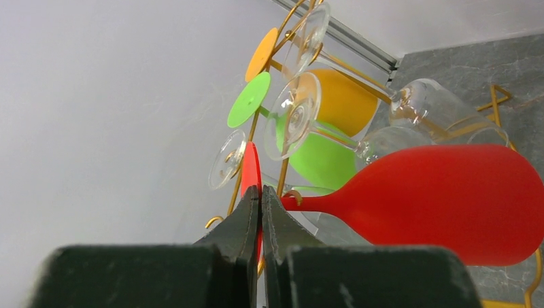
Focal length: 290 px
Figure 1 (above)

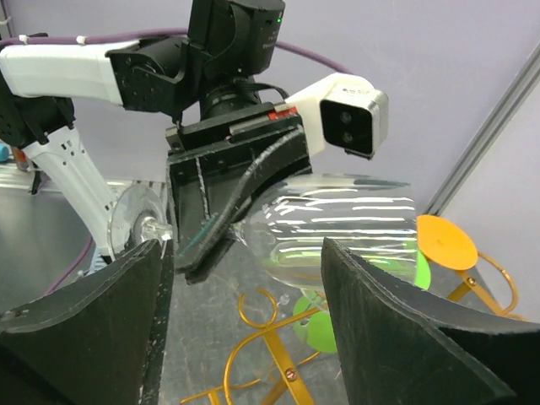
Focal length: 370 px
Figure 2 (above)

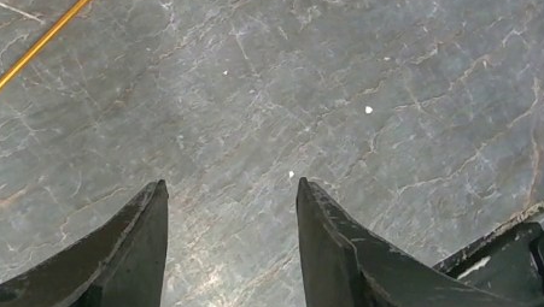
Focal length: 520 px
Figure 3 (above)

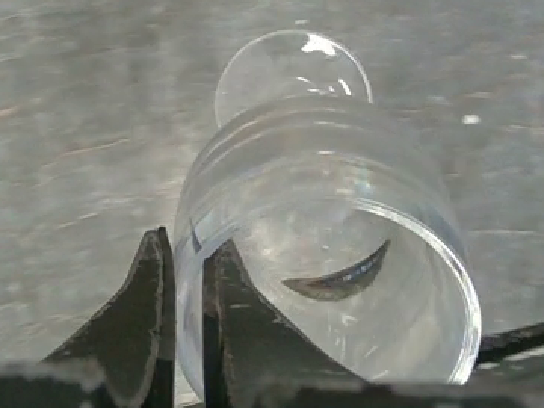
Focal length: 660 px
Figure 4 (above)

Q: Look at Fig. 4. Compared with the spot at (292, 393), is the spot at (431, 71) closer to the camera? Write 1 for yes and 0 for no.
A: 0
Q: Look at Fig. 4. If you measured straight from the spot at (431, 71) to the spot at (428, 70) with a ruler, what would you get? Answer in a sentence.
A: distance from the spot at (431, 71) to the spot at (428, 70) is roughly 0.2 centimeters
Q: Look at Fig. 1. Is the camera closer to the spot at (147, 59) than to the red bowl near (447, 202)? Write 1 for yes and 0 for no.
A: 0
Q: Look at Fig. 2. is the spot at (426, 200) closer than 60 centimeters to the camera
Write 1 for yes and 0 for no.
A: 0
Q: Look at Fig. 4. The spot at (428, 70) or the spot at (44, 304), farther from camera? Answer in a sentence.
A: Of the spot at (428, 70) and the spot at (44, 304), the one sitting further away is the spot at (428, 70).
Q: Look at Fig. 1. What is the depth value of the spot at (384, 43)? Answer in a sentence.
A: In camera coordinates, the spot at (384, 43) has a depth of 68.4 centimeters.
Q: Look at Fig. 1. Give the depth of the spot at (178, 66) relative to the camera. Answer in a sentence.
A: From where the picture was taken, the spot at (178, 66) is about 61.8 centimeters away.
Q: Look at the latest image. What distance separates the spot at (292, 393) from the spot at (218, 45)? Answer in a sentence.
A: Going straight from the spot at (292, 393) to the spot at (218, 45) covers 34.4 centimeters.
